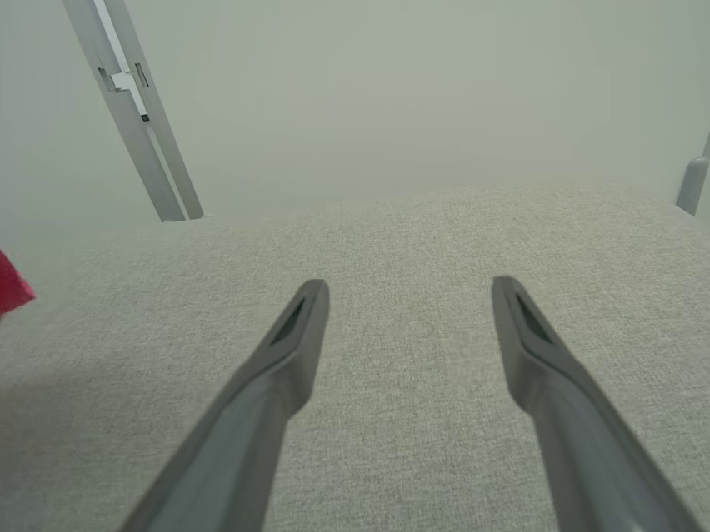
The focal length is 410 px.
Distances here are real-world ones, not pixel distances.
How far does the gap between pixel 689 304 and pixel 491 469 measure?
0.179 m

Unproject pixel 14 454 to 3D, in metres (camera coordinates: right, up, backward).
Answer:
(-0.179, -0.099, -0.227)

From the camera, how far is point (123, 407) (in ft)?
0.789

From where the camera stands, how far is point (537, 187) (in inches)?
16.76

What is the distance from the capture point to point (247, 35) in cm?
61.9

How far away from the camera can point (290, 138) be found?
2.320 ft

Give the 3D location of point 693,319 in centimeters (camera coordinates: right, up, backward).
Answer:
(20.9, -3.3, -23.3)

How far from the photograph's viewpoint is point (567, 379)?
0.234 feet

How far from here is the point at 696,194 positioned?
741 millimetres

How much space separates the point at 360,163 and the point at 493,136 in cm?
24.1

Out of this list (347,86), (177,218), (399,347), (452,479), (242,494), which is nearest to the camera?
(242,494)

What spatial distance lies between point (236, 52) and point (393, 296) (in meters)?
0.531

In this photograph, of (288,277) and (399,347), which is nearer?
(399,347)

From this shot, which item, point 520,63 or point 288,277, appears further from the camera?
point 520,63

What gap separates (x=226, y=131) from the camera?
2.296 ft

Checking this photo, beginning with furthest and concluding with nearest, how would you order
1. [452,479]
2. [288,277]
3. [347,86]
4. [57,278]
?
[347,86] → [57,278] → [288,277] → [452,479]

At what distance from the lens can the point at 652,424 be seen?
0.185 metres

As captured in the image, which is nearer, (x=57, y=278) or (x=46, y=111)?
(x=57, y=278)

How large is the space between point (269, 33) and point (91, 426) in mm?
580

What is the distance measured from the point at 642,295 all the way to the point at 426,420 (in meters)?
0.175

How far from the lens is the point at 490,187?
44.2cm

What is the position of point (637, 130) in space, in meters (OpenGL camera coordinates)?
(0.515, 0.248, -0.693)
